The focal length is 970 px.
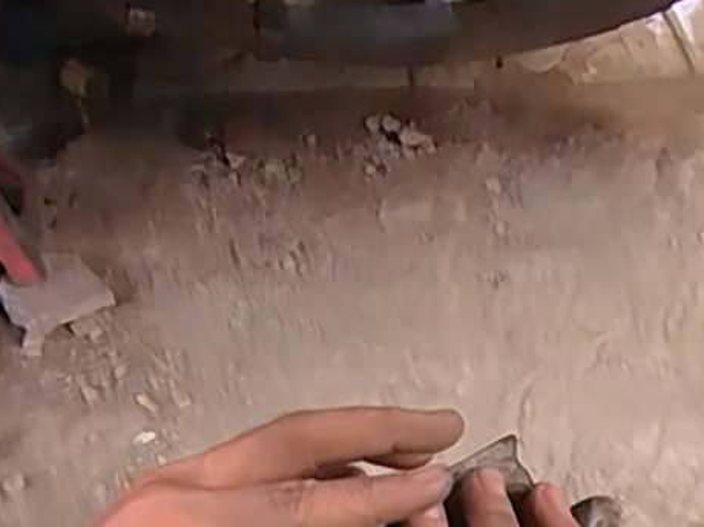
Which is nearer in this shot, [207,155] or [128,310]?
[128,310]

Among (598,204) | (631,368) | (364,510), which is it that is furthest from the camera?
(598,204)

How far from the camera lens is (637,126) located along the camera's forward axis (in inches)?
50.32

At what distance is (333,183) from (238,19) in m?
0.23

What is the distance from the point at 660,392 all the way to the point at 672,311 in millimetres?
118

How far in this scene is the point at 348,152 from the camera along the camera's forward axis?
128.0 cm

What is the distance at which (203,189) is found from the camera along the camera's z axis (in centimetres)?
124.8

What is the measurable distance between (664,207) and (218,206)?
0.55m

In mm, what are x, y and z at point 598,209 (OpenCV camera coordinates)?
(305, -66, 1207)

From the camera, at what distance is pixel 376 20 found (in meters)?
1.05

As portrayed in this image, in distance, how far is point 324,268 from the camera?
1156 mm

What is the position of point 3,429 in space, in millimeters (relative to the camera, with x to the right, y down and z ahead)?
(-365, 175, 1005)

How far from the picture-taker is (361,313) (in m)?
1.11

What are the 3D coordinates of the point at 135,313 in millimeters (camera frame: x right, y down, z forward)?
(-246, 58, 1104)

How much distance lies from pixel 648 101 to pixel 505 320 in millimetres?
424

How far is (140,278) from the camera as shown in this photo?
1138 millimetres

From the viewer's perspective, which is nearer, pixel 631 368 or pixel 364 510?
pixel 364 510

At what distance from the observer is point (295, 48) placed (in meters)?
1.00

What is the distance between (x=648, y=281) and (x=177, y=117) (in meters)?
0.66

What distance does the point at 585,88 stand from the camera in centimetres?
137.4

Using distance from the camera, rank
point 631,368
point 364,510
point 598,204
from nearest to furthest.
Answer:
point 364,510 < point 631,368 < point 598,204

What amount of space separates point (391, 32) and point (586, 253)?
14.02 inches
